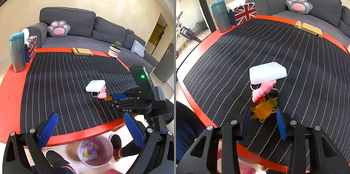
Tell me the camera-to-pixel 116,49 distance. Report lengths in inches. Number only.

21.4

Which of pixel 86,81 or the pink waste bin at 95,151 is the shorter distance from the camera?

pixel 86,81

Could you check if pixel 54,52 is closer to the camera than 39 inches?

yes

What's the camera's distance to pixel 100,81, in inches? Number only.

11.0

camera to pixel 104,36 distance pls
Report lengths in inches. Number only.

43.3

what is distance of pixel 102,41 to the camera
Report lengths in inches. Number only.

45.3

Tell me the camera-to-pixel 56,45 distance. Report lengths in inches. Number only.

23.3

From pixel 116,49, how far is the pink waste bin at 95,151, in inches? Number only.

30.5

